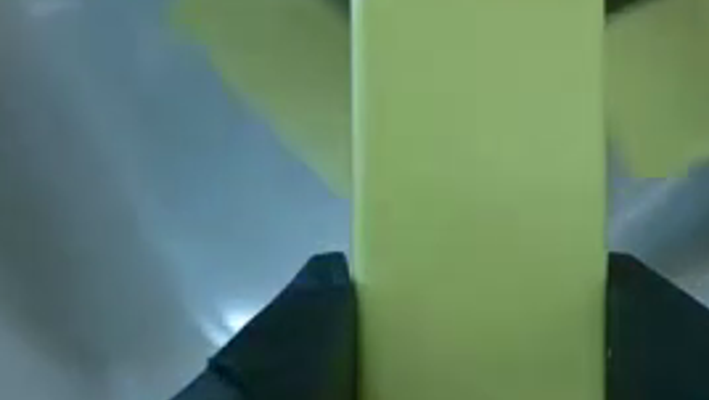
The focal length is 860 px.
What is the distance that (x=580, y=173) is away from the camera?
0.095 m

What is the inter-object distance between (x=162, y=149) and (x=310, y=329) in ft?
0.430

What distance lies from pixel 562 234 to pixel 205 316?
0.134 metres

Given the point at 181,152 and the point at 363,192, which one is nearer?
the point at 363,192

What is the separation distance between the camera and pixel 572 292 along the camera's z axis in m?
0.095

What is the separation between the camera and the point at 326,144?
18.1 cm

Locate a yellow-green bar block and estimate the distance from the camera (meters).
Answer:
(477, 173), 0.096 meters

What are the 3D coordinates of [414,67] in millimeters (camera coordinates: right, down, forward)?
(7, -15, 97)

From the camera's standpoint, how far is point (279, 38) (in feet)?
0.593

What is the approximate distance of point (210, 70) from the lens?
198mm

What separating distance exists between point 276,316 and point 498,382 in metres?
0.026

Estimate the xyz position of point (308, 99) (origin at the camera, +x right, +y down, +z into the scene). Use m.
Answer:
(-0.010, -0.021, 0.181)

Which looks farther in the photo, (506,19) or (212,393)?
(506,19)

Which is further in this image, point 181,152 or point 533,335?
point 181,152

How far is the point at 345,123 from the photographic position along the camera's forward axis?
0.586 ft

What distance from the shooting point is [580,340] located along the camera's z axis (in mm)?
94

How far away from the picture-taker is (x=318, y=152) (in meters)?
0.182

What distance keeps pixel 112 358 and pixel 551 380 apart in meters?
0.142
